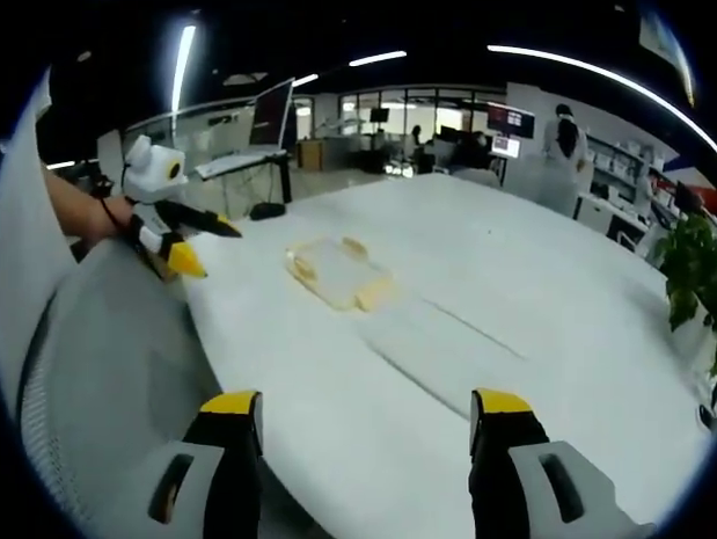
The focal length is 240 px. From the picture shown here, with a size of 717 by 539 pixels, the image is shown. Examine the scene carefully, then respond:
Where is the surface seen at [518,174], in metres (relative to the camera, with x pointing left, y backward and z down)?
(-2.310, -2.824, -1.408)

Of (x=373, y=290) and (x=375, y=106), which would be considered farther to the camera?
(x=375, y=106)

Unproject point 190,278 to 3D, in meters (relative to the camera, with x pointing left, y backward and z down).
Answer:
(0.299, -0.363, 0.014)

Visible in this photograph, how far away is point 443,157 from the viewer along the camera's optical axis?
2.811m

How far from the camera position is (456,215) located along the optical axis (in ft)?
2.046

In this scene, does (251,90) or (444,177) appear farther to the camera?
(251,90)

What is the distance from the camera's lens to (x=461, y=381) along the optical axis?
21.1cm

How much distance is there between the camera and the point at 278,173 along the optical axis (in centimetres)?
94.9

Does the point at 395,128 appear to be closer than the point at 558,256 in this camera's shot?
No

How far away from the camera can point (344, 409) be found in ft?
0.628

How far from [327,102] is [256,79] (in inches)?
71.09

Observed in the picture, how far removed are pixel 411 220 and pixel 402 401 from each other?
1.481 ft

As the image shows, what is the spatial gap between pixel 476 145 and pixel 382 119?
2338 mm

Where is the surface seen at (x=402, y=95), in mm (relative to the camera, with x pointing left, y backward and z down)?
(-893, -4139, -3653)

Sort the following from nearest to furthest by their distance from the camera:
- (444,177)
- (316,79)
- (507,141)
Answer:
1. (444,177)
2. (507,141)
3. (316,79)

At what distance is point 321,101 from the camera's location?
4.735 m

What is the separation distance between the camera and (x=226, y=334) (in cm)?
26.3

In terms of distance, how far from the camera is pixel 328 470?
14.3 cm

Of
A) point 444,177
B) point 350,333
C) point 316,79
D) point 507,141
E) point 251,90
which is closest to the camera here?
point 350,333

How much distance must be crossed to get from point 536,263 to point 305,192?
11.117ft

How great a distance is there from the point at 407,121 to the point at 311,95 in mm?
2376

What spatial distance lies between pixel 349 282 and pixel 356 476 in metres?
0.254

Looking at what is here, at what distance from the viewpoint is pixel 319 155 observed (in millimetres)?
4470
